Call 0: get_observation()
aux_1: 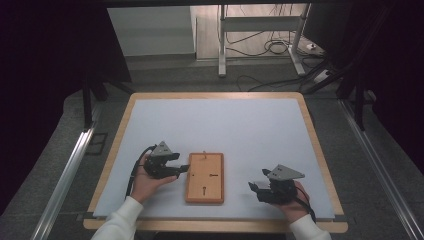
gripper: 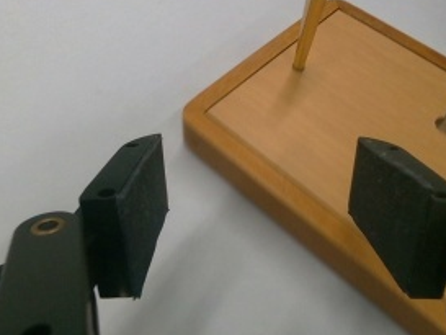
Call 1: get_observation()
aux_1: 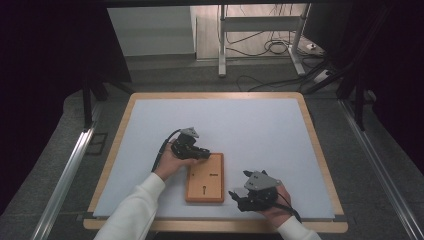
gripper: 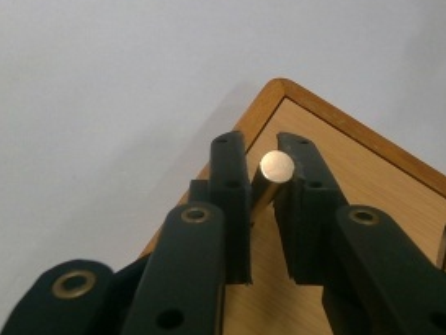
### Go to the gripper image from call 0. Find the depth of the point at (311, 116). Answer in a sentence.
The distance between the lens and the point at (311, 116) is 0.142 m.

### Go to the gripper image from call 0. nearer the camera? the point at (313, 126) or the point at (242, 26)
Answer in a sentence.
When the point at (313, 126) and the point at (242, 26) are compared by distance to the camera, the closer is the point at (313, 126).

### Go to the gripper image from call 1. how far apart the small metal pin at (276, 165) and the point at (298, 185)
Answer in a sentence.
A string stretched from the small metal pin at (276, 165) to the point at (298, 185) would measure 0.010 m.

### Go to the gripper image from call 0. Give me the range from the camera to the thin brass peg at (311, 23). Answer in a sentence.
Along the camera's viewing axis, the thin brass peg at (311, 23) is 0.144 m out.

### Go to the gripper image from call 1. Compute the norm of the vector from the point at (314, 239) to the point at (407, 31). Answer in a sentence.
Taking depth into account, the point at (314, 239) and the point at (407, 31) are 0.193 m apart.

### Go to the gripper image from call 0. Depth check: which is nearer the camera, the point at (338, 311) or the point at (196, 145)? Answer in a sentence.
Weighing the point at (338, 311) against the point at (196, 145) for camera distance, the nearer is the point at (338, 311).

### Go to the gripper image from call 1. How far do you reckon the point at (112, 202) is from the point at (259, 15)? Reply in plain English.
Straight-line distance, the point at (112, 202) to the point at (259, 15): 0.122 m.

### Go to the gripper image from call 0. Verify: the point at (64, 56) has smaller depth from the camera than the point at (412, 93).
no

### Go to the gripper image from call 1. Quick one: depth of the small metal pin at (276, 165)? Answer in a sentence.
The small metal pin at (276, 165) is at a depth of 0.084 m.

